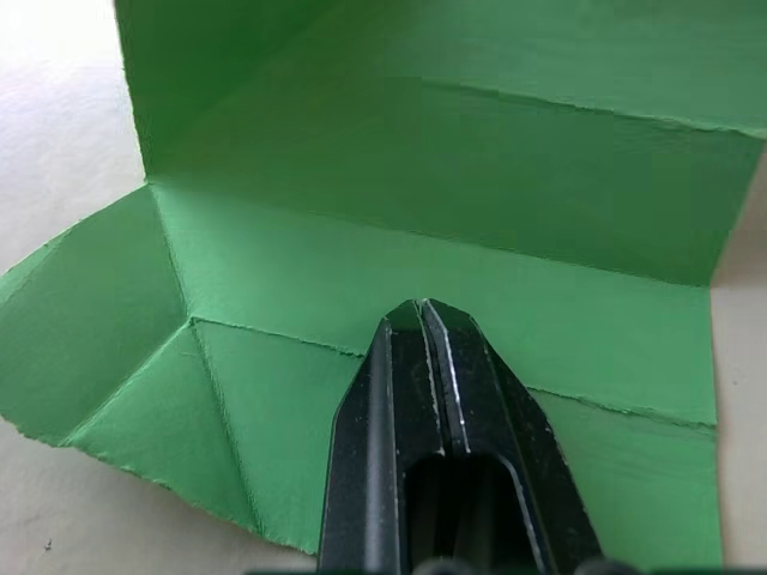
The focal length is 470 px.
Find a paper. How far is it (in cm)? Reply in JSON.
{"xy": [152, 306], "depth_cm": 10.1}
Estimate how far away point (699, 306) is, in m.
0.104
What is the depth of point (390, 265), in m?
0.109
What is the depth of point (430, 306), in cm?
9.1
